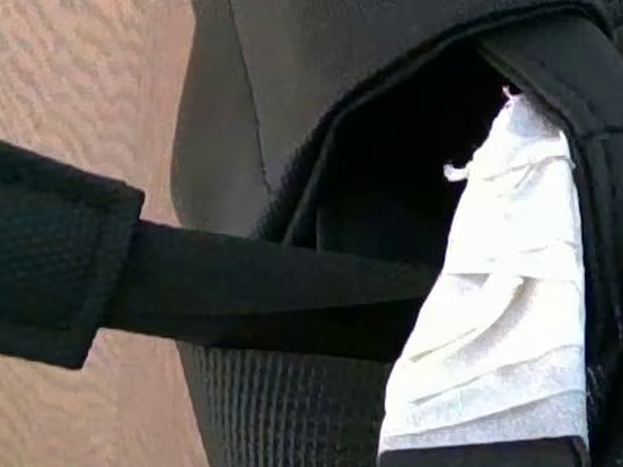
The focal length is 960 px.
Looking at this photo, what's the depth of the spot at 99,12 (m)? 0.689
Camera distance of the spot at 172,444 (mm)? 771
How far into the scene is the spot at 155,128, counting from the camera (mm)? 698
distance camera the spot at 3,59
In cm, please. 71.1
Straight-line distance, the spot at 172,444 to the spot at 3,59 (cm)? 30.7
